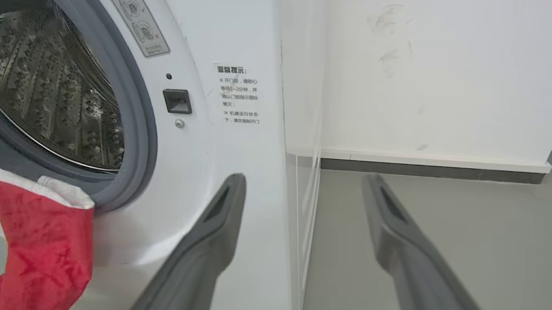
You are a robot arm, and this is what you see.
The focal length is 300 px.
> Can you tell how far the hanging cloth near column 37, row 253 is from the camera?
Looks like 364 mm.
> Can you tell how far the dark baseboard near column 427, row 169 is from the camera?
Looks like 886 mm.
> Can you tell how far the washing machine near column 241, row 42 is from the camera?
Looks like 214 mm.
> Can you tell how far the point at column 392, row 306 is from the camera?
Looks like 573 mm.
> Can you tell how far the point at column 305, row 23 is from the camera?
Looks like 317 mm.
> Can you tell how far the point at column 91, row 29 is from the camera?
Looks like 252 mm.
